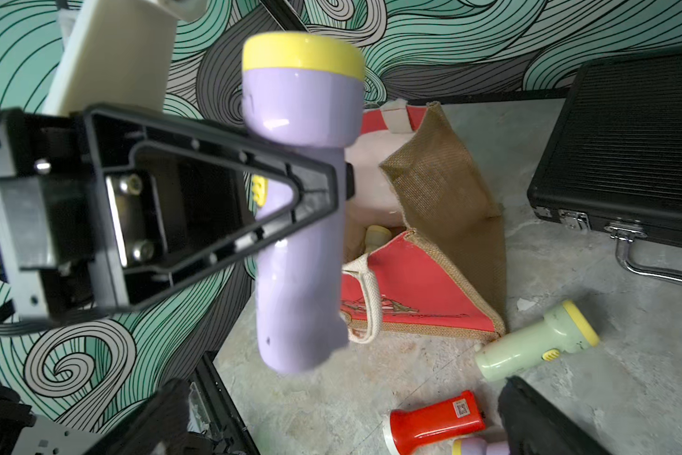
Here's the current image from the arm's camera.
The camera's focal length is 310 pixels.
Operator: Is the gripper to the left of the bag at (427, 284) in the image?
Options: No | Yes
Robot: Yes
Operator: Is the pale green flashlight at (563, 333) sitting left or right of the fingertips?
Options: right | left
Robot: right
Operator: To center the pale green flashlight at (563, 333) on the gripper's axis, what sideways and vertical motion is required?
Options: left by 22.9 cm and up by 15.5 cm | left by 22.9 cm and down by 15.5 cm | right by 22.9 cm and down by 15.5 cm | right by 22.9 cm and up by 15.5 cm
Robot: right by 22.9 cm and down by 15.5 cm
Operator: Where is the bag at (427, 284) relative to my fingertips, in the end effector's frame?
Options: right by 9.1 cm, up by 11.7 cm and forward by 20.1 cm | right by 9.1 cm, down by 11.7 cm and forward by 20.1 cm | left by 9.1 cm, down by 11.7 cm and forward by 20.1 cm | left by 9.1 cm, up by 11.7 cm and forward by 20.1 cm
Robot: right by 9.1 cm, down by 11.7 cm and forward by 20.1 cm
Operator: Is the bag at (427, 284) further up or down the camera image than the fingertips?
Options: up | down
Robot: up
